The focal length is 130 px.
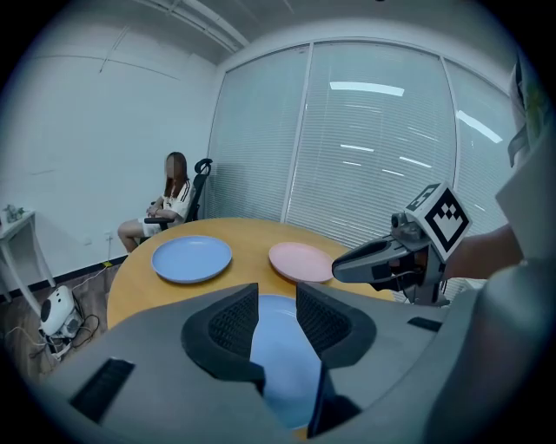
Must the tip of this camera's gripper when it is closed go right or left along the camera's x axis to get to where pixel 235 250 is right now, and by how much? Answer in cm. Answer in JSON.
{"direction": "left", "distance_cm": 17.6}

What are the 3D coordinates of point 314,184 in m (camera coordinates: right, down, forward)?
(0.255, -0.263, 0.904)

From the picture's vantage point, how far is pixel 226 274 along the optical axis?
35.8 centimetres

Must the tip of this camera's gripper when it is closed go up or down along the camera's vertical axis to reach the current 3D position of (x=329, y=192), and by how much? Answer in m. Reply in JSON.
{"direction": "up", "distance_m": 0.247}

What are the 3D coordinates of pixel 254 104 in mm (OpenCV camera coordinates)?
(-224, -1124, 1010)

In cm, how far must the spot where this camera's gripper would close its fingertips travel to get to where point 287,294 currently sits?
26.5

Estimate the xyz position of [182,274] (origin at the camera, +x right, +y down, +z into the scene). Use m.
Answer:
(-0.262, 0.148, 0.301)

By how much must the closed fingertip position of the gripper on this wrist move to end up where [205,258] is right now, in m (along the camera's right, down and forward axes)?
(-0.250, 0.073, 0.287)

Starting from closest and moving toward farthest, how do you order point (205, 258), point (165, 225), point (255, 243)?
1. point (205, 258)
2. point (255, 243)
3. point (165, 225)

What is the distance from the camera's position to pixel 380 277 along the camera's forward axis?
131 millimetres

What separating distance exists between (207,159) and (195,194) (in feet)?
1.16

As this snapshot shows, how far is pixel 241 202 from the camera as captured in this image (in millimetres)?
1267

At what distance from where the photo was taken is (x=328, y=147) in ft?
2.66

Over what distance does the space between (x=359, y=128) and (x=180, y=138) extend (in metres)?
1.73

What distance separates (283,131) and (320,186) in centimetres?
54.4

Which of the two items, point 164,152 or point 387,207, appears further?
point 164,152

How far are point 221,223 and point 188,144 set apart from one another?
122.9cm

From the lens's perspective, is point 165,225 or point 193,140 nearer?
point 165,225

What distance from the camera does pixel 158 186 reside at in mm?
1132

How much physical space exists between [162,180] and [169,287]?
1.48 m

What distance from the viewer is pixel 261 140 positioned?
1.05m

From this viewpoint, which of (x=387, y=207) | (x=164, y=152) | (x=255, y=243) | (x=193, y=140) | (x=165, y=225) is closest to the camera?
(x=255, y=243)

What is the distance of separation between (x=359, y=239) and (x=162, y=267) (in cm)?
100.7

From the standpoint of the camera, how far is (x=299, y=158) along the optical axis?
3.029ft

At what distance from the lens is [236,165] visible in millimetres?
1223

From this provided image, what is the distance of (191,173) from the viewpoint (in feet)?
4.44
